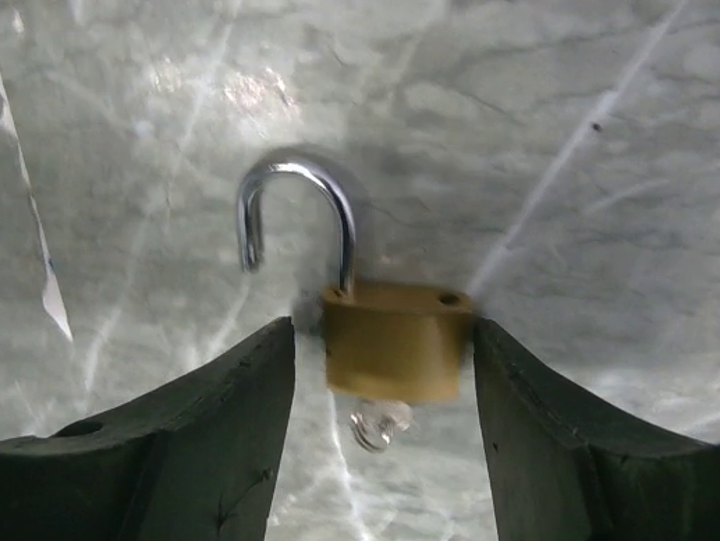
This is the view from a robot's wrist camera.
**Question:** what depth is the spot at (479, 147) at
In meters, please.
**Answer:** Around 0.121 meters.

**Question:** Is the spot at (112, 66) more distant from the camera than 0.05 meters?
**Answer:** Yes.

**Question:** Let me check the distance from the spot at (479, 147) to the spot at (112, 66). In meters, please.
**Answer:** Looks like 0.083 meters.

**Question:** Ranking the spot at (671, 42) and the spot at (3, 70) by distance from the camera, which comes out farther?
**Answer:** The spot at (3, 70).

